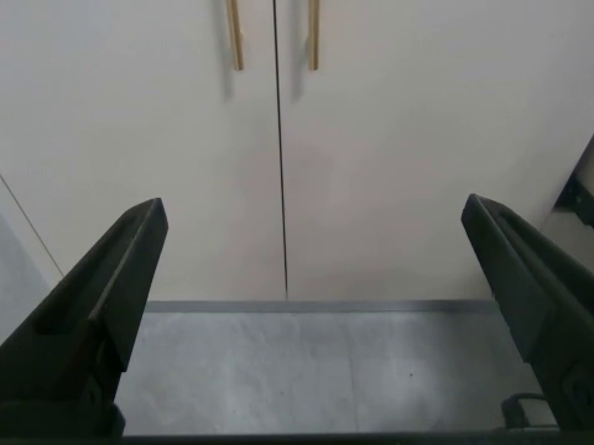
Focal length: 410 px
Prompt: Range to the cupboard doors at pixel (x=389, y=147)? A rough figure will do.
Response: 22 in

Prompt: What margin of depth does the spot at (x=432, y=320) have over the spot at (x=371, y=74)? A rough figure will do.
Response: 16 in

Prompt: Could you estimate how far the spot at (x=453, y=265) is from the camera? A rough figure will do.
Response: 29 in

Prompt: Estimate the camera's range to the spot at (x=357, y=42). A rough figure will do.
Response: 18 in

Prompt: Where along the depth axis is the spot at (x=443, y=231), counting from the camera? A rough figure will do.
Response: 26 in

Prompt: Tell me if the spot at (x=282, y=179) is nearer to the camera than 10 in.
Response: Nope

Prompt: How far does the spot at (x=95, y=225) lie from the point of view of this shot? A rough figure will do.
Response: 25 in

